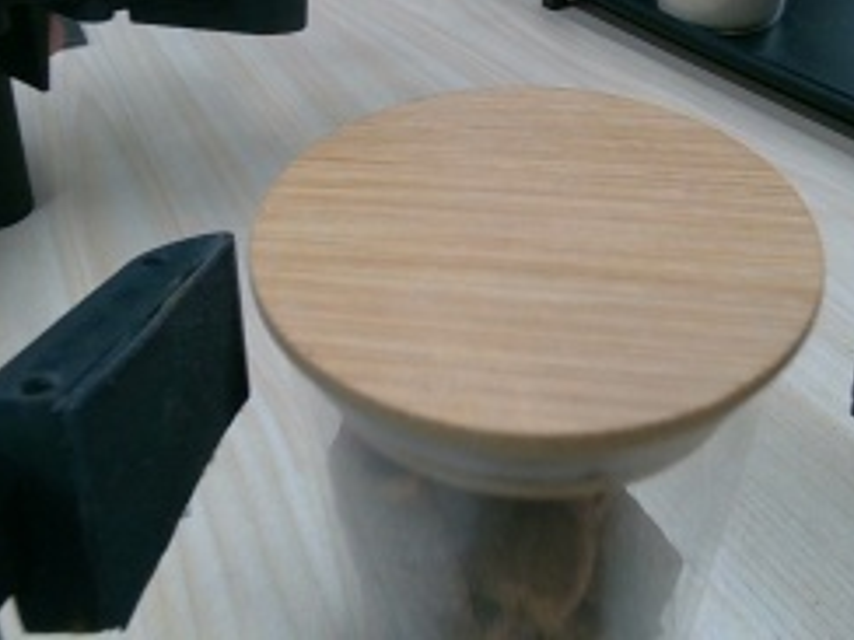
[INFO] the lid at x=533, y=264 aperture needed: 0.060 m
